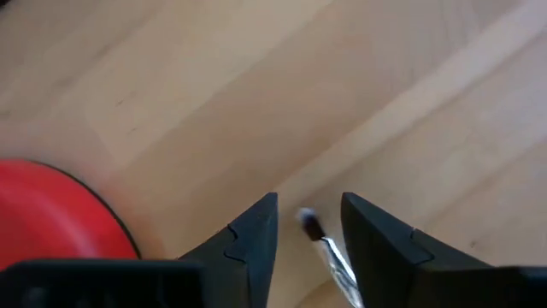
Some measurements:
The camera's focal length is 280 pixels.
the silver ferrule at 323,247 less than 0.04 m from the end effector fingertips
yes

